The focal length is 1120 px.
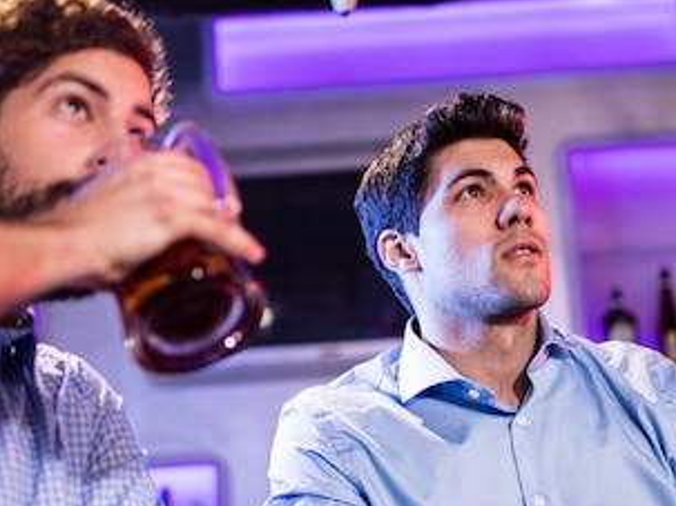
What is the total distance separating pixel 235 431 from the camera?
3441 millimetres

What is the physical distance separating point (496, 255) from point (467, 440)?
327mm

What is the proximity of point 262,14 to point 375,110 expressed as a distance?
0.53 m

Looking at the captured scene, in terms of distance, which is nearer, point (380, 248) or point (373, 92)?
point (380, 248)

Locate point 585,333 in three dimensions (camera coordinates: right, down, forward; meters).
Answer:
(0.79, 0.26, 3.52)

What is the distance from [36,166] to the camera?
1075 millimetres

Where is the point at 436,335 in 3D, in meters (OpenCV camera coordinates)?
(0.17, 0.14, 1.90)

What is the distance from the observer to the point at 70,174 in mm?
1054

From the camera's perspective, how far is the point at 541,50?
3719mm

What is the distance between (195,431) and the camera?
11.3 feet

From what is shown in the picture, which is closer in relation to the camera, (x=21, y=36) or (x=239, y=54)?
(x=21, y=36)

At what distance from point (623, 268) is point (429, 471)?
7.48 feet

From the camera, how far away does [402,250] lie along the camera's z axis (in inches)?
80.5

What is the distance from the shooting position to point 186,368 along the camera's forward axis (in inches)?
38.0

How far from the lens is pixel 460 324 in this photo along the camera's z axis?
6.08 ft

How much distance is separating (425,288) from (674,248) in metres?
2.05

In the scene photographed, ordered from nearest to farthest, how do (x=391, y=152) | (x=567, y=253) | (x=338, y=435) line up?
1. (x=338, y=435)
2. (x=391, y=152)
3. (x=567, y=253)

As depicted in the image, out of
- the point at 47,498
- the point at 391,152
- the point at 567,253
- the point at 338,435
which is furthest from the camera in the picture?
the point at 567,253

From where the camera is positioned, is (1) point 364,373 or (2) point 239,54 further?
(2) point 239,54

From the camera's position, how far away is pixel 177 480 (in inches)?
139

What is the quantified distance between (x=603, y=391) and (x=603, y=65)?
2.17 metres

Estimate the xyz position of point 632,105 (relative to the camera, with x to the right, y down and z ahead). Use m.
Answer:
(0.95, -0.47, 3.58)

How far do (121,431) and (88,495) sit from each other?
0.31ft
